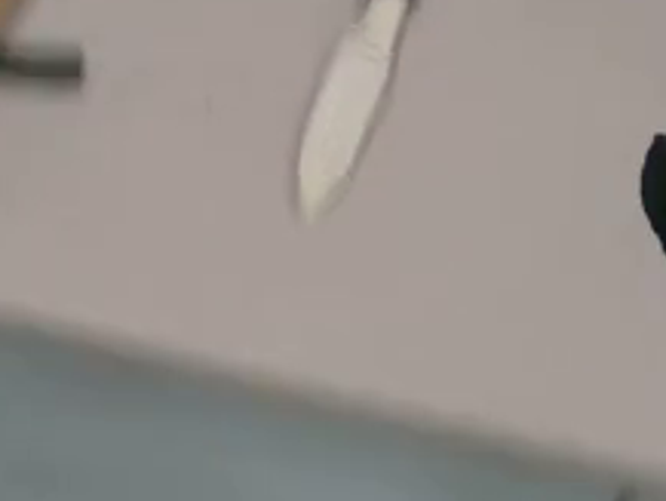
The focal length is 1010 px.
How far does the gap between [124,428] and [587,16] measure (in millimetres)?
317

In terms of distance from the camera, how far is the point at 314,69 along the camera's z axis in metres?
0.484

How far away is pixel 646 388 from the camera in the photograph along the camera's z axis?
1.282ft

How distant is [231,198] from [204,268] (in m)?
0.041

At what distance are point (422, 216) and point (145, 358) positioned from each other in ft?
0.438

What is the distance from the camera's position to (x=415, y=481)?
1.372 ft

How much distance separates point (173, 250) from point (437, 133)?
14.0 cm

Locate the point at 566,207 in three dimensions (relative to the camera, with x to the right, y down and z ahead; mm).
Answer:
(98, -19, 445)

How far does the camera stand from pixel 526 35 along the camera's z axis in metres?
0.523

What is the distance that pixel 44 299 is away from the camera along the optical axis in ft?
1.219

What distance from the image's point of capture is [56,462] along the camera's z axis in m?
0.477

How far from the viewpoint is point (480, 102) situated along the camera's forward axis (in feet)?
1.585

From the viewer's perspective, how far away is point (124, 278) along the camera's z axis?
386 mm

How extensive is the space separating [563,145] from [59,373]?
245mm

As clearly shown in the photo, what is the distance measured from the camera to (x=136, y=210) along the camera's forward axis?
0.410 meters

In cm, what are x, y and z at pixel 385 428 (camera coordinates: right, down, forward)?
(1.8, 6.5, 38.3)

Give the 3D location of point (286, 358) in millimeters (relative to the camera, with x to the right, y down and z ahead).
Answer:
(-18, 39, 374)

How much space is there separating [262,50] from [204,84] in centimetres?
4.0
